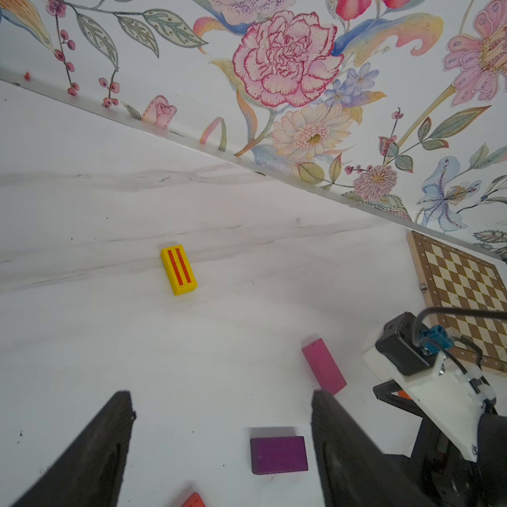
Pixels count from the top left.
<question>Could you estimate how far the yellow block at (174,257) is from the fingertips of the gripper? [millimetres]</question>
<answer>274 millimetres</answer>
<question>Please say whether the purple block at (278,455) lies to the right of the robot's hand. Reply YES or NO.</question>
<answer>YES</answer>
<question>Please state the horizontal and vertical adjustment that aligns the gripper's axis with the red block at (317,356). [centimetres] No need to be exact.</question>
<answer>12 centimetres right; 19 centimetres down</answer>
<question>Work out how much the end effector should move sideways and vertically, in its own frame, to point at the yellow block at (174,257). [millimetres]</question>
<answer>61 millimetres left; 86 millimetres down</answer>
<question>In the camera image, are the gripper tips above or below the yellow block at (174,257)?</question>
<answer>below</answer>
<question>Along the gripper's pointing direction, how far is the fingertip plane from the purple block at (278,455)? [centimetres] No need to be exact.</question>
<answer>11 centimetres</answer>
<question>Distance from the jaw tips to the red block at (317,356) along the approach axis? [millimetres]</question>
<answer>202 millimetres</answer>
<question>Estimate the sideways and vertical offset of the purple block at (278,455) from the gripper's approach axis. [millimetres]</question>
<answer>57 millimetres right; 221 millimetres down</answer>
